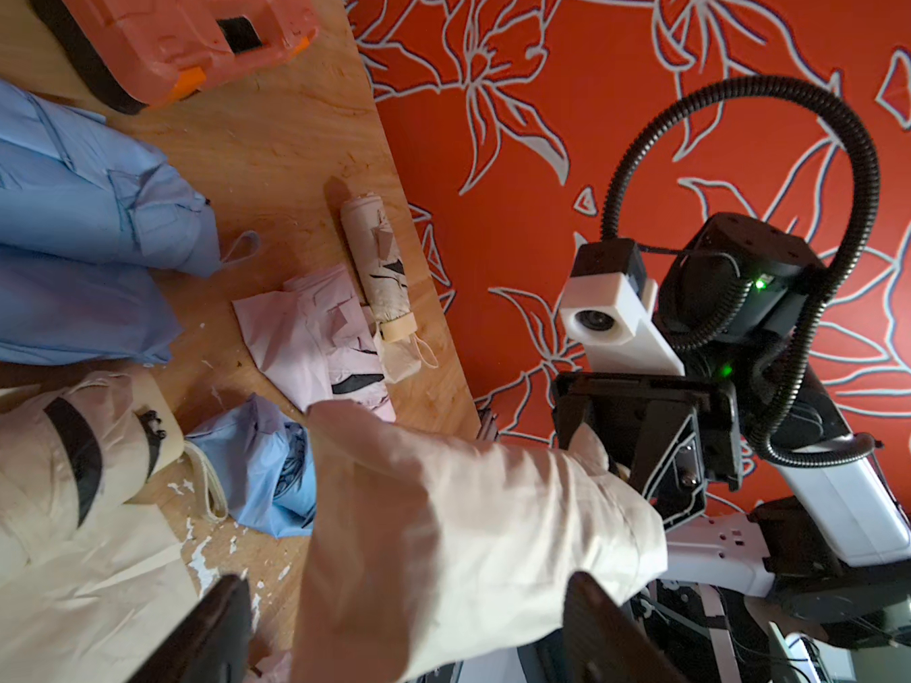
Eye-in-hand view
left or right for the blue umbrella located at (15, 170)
left
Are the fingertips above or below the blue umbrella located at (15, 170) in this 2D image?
below
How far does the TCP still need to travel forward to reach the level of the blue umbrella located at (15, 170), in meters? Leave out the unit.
0.149
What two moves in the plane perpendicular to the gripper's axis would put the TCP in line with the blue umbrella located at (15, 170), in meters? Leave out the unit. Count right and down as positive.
-0.174, -0.060
